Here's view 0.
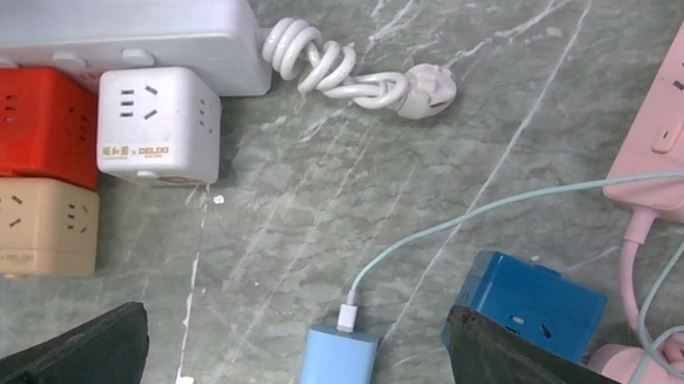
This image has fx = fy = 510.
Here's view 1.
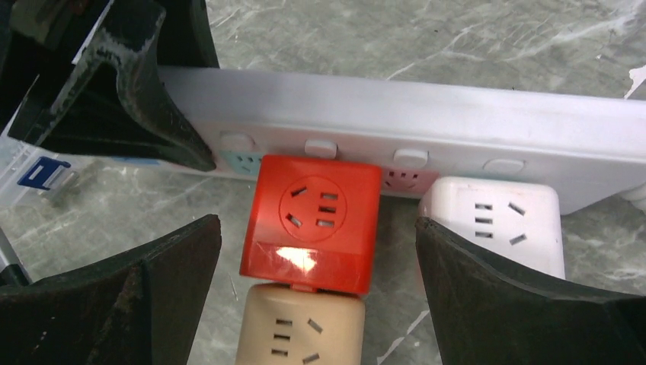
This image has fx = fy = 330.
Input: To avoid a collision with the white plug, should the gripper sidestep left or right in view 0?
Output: Right.
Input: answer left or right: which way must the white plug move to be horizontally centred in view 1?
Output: Left.
